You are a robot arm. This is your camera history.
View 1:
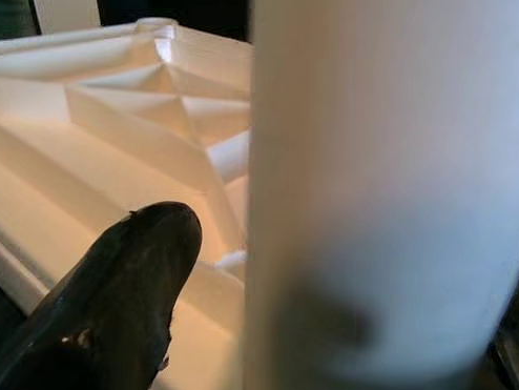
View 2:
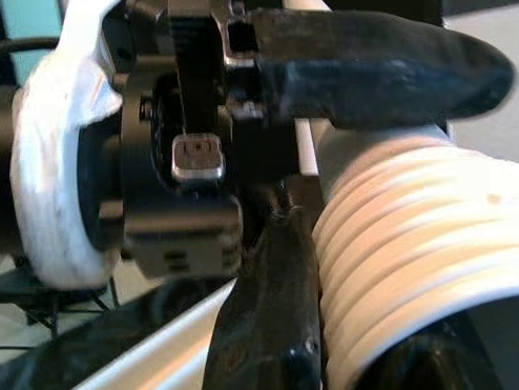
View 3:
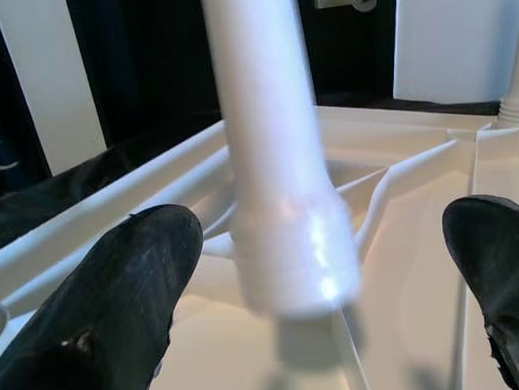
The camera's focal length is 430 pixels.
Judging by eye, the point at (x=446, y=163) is 0.399 m from the camera.
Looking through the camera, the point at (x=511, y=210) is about 0.079 m away.
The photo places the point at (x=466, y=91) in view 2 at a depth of 0.075 m.
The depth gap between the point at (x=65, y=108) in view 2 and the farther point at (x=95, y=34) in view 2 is 0.027 m.
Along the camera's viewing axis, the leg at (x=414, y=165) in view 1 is 0.048 m out.
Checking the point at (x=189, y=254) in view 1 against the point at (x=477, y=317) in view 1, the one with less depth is the point at (x=477, y=317) in view 1.
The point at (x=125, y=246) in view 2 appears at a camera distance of 0.101 m.
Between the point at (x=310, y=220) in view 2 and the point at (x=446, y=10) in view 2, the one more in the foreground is the point at (x=310, y=220) in view 2.
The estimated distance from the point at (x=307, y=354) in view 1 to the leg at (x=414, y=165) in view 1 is 0.032 m.
